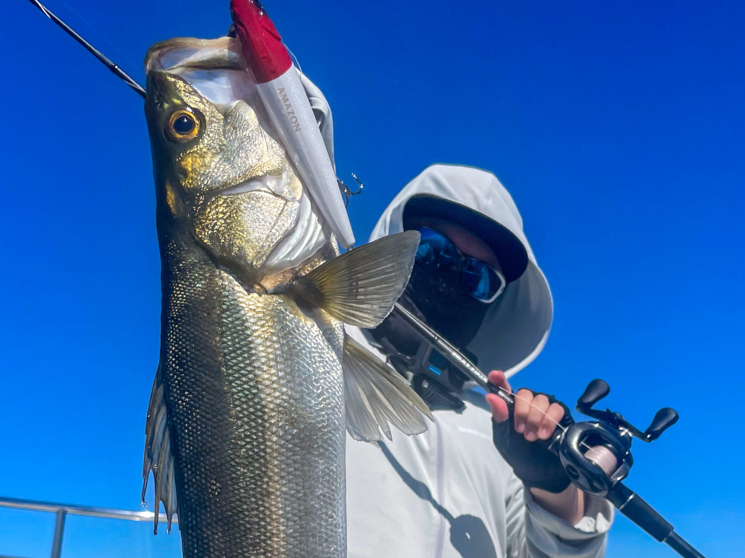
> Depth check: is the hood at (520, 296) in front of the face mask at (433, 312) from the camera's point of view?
no
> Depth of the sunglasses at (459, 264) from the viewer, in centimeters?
roughly 73.7cm
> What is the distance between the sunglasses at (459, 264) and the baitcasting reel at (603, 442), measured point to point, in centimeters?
roughly 26.1cm
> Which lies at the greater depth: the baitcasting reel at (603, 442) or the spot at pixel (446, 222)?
the spot at pixel (446, 222)
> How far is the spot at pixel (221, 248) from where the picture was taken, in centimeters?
roughly 41.2cm
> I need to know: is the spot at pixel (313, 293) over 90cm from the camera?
no
